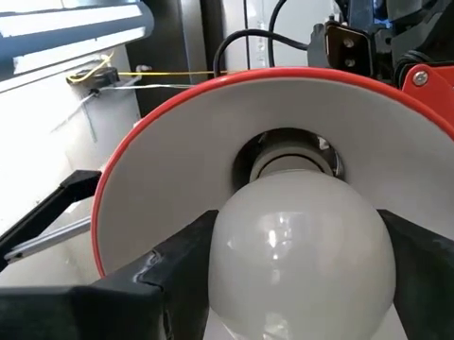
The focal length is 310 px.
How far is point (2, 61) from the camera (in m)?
1.083
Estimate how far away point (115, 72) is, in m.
2.583
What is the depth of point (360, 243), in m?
0.084
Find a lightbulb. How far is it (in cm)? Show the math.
Position in the image: (293, 247)
Endpoints: (210, 254), (392, 254)
Span in the image = 392 - 210 = 182 px
Actual span ~ 5.2 cm
Depth = focal length * actual span / span in the image = 310 * 5.2 / 182 = 8.9 cm
